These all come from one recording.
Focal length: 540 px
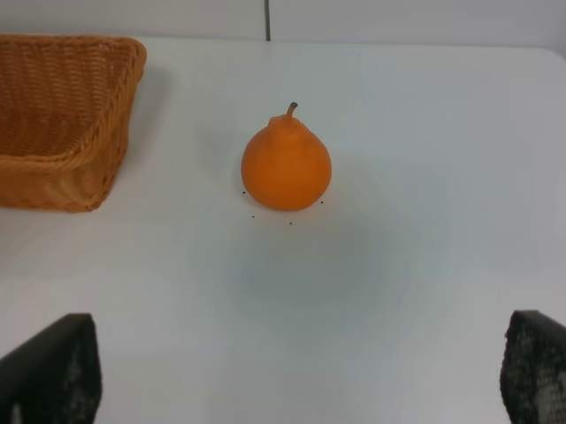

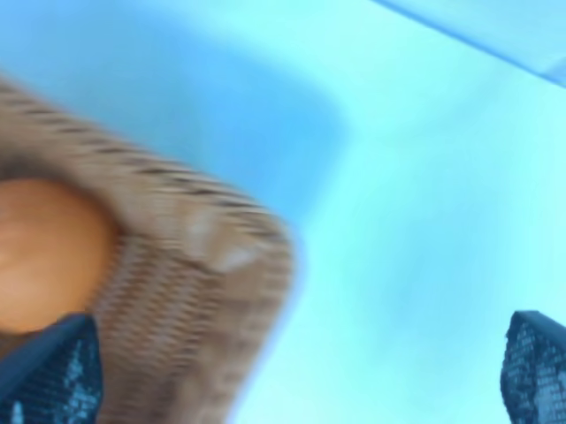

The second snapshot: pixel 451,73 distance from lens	14.1 inches
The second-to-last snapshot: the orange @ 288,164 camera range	18.3 inches
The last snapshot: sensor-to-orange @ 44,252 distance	10.4 inches
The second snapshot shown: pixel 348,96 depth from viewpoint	13.9 inches
